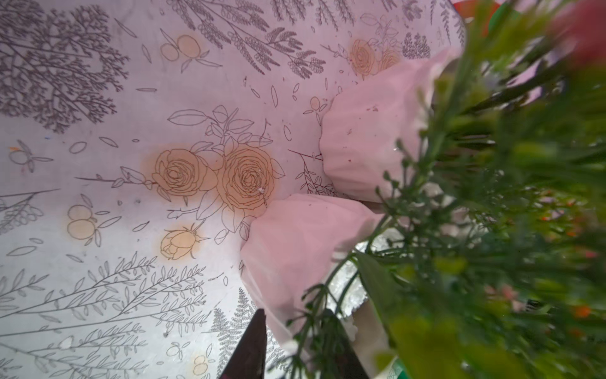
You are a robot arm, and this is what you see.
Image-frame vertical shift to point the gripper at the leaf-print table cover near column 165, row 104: up
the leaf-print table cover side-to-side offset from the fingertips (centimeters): left by 7
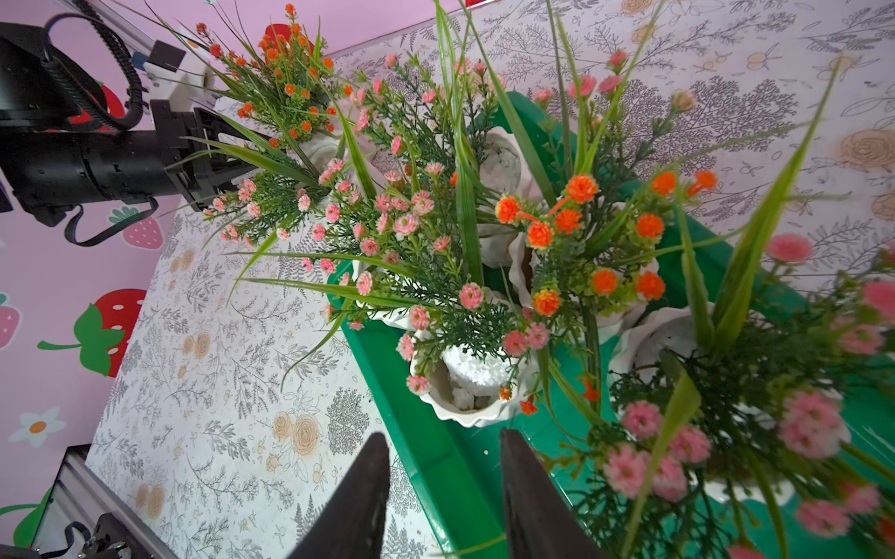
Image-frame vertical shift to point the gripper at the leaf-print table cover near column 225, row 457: down
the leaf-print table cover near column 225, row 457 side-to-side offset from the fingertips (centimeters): left by 28
